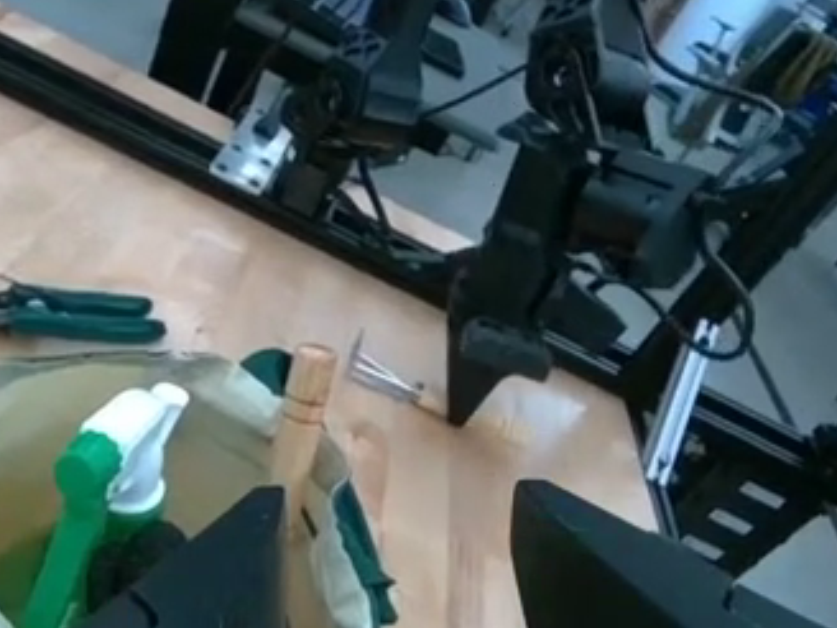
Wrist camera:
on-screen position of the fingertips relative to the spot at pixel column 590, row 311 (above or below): Below.
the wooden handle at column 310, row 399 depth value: 30.3 centimeters.
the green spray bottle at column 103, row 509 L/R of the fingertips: Left.
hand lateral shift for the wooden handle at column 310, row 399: Left by 1.4 centimeters.
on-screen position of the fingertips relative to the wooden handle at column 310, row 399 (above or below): Below.
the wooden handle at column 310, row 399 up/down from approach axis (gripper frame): Down by 5.9 centimeters.
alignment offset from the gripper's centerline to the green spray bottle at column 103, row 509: Left by 7.2 centimeters, then down by 6.3 centimeters.
